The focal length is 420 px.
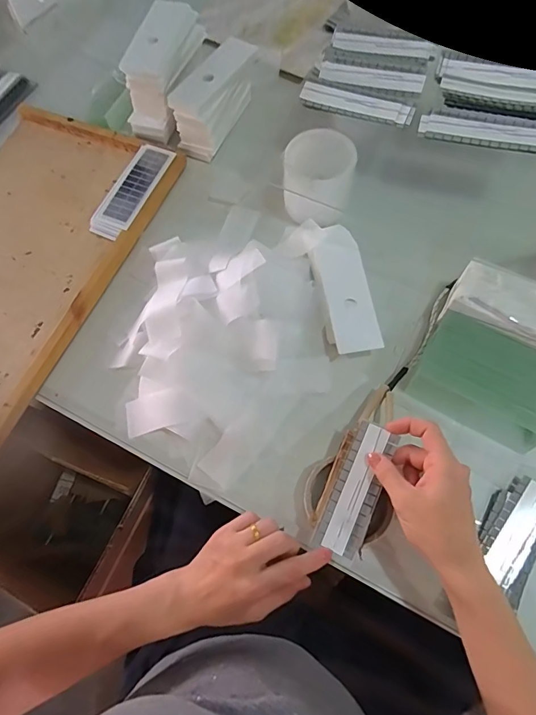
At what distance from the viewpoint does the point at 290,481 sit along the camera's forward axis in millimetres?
458

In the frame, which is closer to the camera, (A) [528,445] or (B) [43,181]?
(A) [528,445]

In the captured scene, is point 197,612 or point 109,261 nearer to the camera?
point 197,612

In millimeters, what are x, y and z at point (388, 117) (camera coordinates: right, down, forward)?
(148, -293, 509)

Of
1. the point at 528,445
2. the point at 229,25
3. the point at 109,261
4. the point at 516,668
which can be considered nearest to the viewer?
the point at 516,668

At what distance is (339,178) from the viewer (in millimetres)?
509

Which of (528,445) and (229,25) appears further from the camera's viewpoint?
(229,25)

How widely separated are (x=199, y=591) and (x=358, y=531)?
0.157m

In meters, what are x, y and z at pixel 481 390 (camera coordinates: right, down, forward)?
(0.236, 0.036, 0.459)

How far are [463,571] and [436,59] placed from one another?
1.980ft

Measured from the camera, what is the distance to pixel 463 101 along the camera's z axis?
0.516 meters

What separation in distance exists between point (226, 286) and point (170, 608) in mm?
334

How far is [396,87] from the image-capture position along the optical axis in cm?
52.9

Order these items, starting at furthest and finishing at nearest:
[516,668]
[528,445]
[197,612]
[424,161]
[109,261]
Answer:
[424,161] → [109,261] → [528,445] → [197,612] → [516,668]

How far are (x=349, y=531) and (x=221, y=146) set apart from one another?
56.0 cm

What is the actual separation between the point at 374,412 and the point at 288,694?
265mm

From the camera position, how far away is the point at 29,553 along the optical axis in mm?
887

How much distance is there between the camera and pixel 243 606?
369 mm

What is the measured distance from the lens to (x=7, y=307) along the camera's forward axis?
53.6 centimetres

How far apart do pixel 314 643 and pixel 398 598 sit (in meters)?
0.130

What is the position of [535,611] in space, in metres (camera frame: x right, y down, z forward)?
(0.263, 0.250, 0.409)

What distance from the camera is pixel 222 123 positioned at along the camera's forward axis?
0.615 metres

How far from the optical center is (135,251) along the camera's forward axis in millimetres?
571
